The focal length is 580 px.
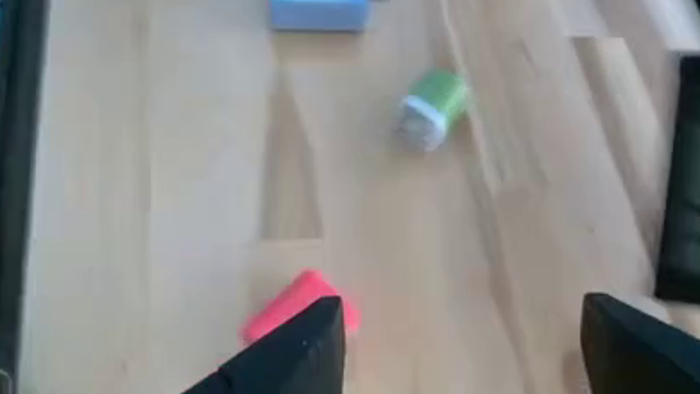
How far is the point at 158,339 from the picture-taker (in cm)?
26.5

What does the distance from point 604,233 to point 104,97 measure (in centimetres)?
28.1

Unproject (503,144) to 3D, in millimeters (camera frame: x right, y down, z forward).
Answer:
(92, -31, 339)

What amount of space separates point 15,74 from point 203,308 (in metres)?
0.156

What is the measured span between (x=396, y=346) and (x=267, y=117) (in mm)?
141

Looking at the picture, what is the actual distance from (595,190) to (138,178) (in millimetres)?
251

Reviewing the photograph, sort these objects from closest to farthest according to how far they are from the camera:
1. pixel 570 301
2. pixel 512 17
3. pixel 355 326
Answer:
pixel 355 326
pixel 570 301
pixel 512 17

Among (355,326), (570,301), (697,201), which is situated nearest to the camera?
(697,201)

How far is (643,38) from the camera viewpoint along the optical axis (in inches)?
15.61

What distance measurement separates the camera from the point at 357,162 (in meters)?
0.319

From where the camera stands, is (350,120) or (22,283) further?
(350,120)

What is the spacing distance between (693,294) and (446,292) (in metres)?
0.164

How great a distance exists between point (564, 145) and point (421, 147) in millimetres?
94

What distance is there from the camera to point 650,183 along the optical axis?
0.341m

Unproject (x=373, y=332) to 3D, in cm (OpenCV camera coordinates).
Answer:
(1.2, 6.5, 27.8)

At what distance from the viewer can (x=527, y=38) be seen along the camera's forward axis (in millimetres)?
380

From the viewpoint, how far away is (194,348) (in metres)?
0.265

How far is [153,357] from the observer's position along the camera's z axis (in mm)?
261

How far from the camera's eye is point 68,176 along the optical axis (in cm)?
29.4

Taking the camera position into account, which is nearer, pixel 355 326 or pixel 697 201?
pixel 697 201

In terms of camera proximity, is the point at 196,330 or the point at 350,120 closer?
the point at 196,330

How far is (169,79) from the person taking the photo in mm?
326

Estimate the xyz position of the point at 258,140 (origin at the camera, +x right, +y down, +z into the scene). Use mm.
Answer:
(-47, -30, 317)
